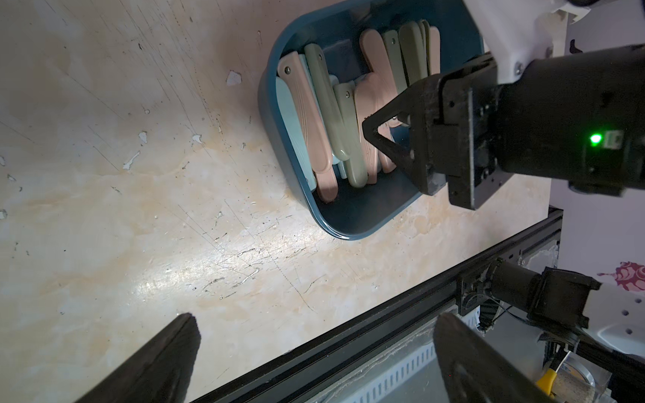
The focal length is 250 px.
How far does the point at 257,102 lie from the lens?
0.696ft

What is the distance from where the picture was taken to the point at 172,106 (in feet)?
0.591

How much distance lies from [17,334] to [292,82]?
24.8 centimetres

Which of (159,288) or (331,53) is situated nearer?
(159,288)

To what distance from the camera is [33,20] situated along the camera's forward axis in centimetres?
13.6

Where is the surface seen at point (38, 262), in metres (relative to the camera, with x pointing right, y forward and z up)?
(-0.184, 0.157, -0.037)

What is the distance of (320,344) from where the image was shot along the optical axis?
29.3 cm

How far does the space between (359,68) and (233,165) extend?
15.9 cm

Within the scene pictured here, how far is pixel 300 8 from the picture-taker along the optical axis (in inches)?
8.57

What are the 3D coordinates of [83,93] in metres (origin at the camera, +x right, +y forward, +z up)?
(-0.155, 0.153, 0.065)

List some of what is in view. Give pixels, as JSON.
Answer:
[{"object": "dark teal storage box", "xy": [267, 99]}]

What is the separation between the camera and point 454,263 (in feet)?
1.387

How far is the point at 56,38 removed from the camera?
5.60 inches

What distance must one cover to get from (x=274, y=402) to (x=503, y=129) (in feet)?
1.004

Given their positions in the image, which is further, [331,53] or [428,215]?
[428,215]

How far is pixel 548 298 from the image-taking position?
0.391m

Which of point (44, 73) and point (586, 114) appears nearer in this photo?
point (586, 114)

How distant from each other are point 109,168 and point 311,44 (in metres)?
0.177
